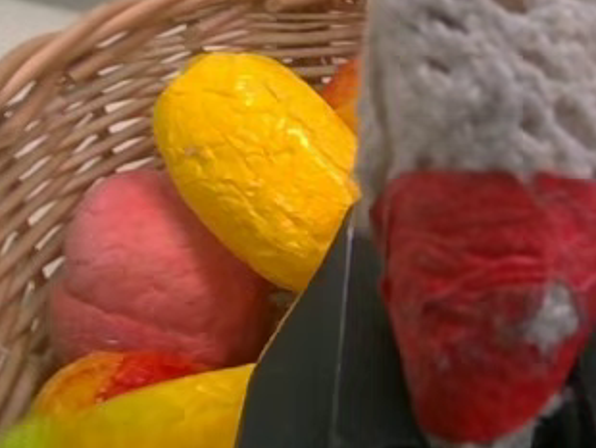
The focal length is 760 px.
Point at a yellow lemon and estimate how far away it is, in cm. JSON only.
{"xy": [254, 158], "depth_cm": 18.6}
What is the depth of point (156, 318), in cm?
18.9
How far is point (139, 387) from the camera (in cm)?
17.1
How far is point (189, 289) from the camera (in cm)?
19.1
